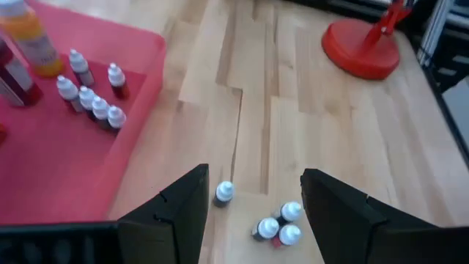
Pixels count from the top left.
sideways offset of the yellow-capped bottle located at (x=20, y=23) from fingertips (centimeters) ... 23.2 to the left
up-down alignment to the yellow-capped bottle, tool frame (centimeters) ... 8.0 up
sideways alignment to the red tray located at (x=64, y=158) (centimeters) ... 19.8 to the left
